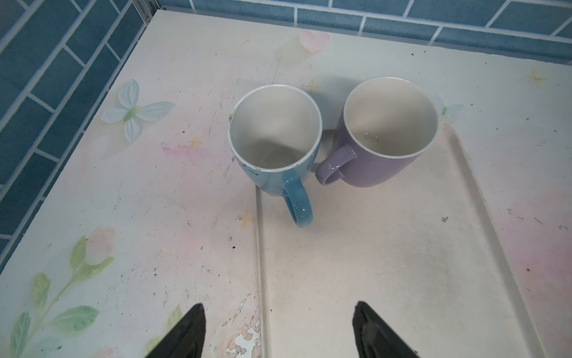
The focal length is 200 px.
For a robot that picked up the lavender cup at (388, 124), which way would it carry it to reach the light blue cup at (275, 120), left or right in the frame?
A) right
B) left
B

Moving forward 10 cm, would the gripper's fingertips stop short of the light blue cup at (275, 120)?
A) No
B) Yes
B

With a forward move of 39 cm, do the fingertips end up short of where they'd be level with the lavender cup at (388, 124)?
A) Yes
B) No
B

